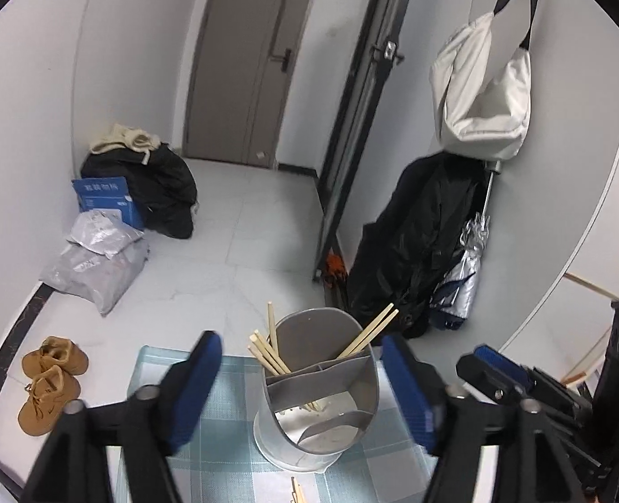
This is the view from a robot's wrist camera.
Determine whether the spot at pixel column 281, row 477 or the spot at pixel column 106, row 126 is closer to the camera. the spot at pixel column 281, row 477
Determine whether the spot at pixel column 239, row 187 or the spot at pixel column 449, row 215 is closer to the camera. the spot at pixel column 449, row 215
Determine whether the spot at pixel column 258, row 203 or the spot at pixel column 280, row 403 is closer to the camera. the spot at pixel column 280, row 403
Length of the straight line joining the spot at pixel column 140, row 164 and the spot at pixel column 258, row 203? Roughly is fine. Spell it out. thirty-four inches
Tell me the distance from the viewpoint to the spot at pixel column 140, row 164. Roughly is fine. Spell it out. thirty-eight inches
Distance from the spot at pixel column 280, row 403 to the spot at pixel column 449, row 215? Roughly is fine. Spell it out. sixteen inches
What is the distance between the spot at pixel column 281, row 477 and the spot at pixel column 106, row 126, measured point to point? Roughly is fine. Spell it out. sixty inches
